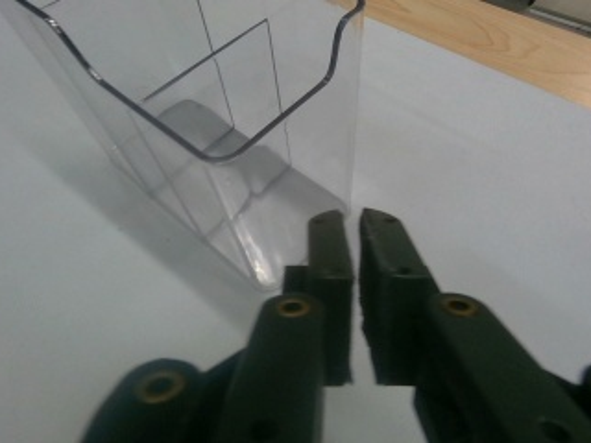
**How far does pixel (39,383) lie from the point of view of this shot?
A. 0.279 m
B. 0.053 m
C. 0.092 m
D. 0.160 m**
D

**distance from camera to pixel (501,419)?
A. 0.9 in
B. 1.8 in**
B

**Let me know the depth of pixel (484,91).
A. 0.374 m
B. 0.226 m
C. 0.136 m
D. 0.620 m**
B

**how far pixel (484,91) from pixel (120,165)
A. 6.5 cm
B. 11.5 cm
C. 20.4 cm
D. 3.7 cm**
C

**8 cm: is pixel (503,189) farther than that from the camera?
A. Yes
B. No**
A

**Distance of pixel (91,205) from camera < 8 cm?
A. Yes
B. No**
B

